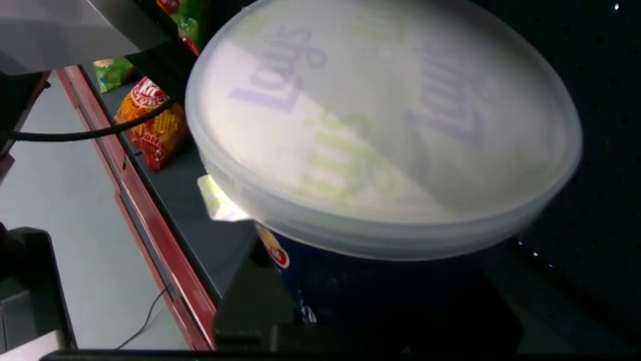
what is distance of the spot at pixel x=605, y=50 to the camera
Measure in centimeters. 27.4 centimeters
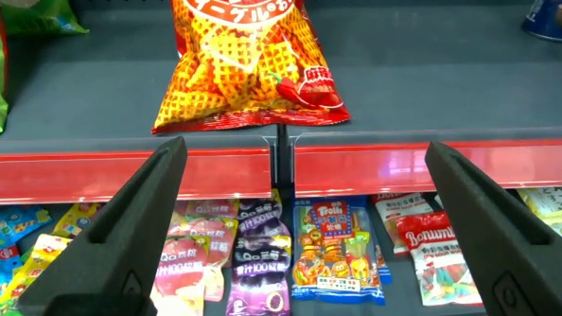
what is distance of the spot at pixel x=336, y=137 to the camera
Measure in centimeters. 24.6 centimeters
